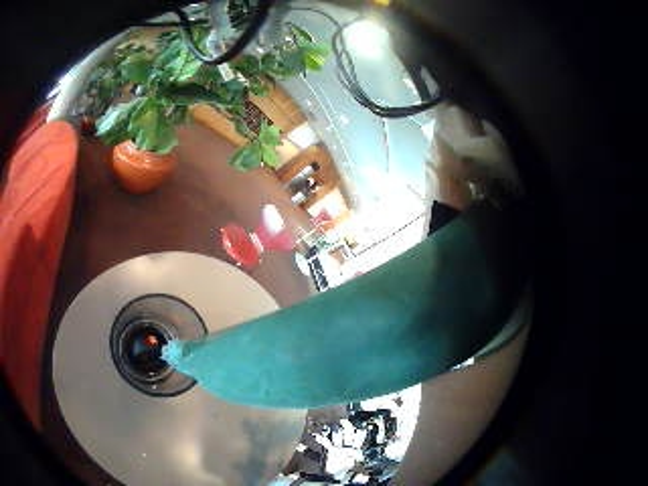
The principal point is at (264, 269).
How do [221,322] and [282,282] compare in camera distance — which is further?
[282,282]

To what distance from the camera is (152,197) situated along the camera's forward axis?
1.291 m

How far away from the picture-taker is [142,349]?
21.3 cm

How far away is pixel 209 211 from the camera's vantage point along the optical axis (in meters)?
1.883

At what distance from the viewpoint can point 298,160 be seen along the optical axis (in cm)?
512.8

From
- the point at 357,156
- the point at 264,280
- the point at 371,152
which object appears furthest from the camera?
the point at 357,156

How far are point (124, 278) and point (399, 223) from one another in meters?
5.080

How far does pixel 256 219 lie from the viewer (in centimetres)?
270.0

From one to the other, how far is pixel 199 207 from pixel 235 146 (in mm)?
4648

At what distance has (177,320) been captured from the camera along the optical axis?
210mm

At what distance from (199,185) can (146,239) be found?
4.436 ft

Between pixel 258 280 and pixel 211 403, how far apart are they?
5.446 feet

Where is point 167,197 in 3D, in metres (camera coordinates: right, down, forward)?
(-1.102, -0.824, 1.439)

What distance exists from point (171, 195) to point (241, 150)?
0.957m

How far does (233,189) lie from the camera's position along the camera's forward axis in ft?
8.817

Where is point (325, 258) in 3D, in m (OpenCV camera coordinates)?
(1.567, -0.295, 3.725)

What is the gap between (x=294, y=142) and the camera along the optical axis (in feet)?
15.830

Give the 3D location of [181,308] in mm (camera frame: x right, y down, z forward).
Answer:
(-112, 53, 186)

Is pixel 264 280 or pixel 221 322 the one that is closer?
pixel 221 322

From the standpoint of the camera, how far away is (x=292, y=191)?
5658mm

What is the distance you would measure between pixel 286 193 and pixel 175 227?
17.190 feet

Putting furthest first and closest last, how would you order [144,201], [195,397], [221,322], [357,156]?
1. [357,156]
2. [144,201]
3. [221,322]
4. [195,397]

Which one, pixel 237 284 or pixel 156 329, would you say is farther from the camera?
pixel 237 284
